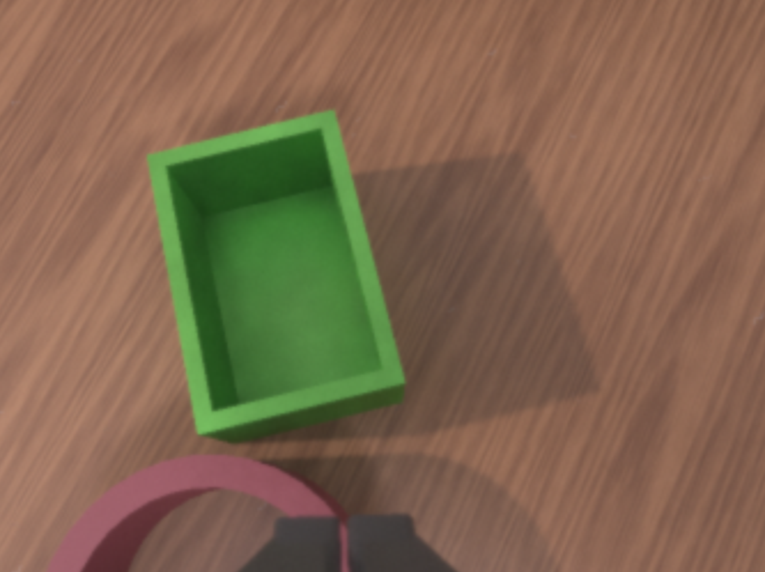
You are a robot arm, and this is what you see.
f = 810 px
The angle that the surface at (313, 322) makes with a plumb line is 90°.
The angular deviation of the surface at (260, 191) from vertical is 1°.
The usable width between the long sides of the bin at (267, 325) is 4.9 cm.
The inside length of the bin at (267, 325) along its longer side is 7.7 cm.
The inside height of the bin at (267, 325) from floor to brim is 4.9 cm.
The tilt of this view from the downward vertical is 14°.
